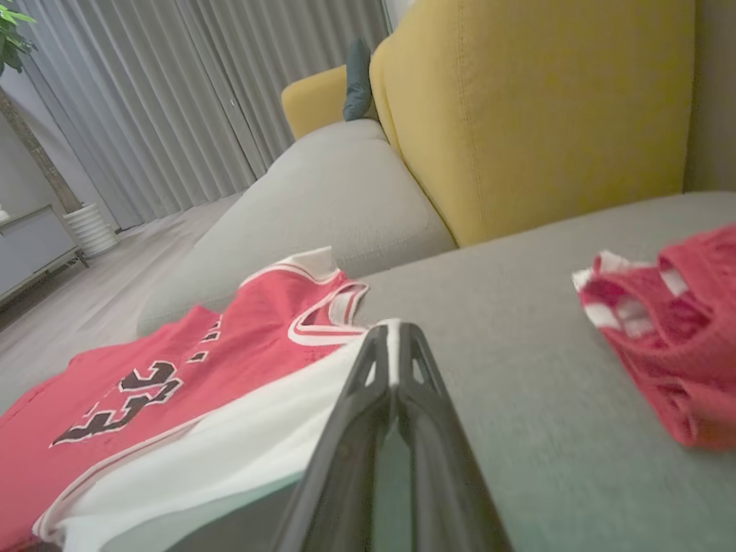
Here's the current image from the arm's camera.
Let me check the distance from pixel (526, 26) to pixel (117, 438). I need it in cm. 53.6cm
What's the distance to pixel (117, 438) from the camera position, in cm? 26.6cm
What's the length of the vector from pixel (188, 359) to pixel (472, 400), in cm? 25.3cm
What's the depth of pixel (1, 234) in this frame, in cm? 230.5cm
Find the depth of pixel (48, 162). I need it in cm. 295.4cm
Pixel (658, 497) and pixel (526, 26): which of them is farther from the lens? Pixel (526, 26)
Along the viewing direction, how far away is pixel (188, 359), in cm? 33.6cm
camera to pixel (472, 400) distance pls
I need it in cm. 20.5cm
